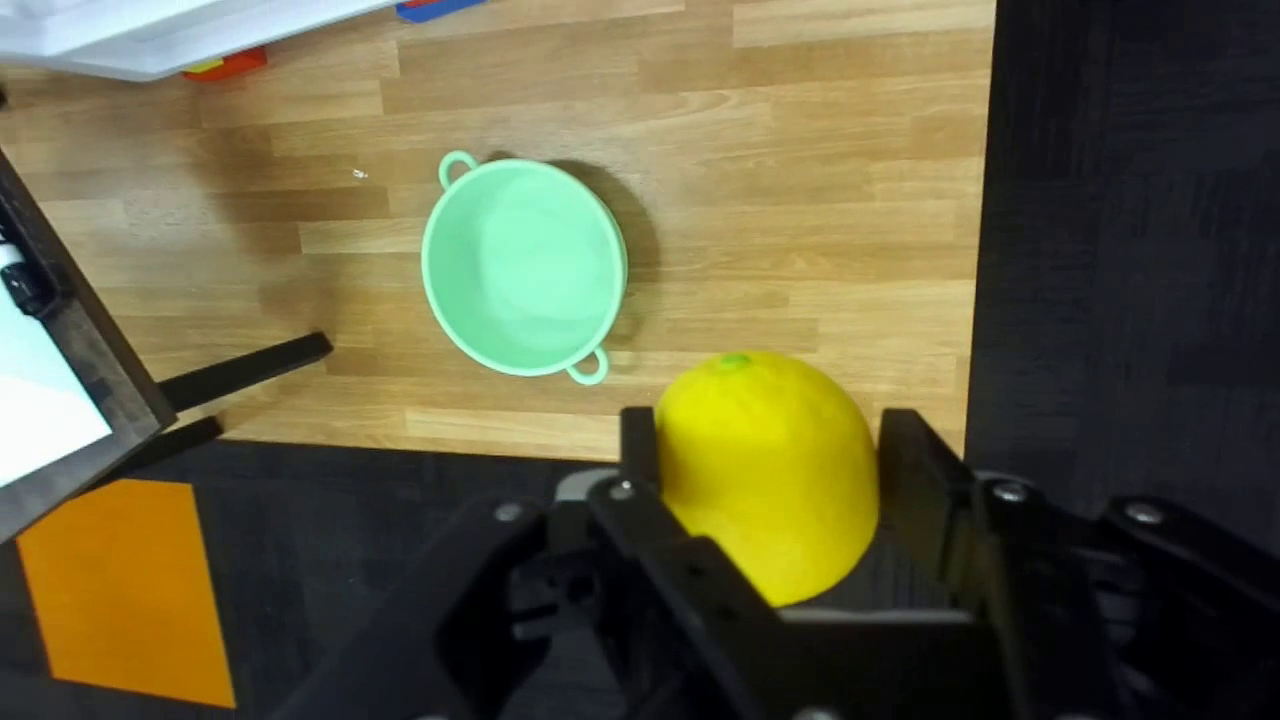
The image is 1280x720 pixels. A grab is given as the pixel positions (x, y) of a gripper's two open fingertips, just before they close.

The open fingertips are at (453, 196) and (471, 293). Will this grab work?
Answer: No

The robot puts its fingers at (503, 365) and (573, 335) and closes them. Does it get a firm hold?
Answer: No

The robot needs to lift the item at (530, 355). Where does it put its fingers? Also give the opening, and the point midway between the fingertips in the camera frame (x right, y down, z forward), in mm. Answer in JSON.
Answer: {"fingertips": [[419, 233], [505, 257]], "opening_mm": 74, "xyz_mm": [-137, -91, 567]}

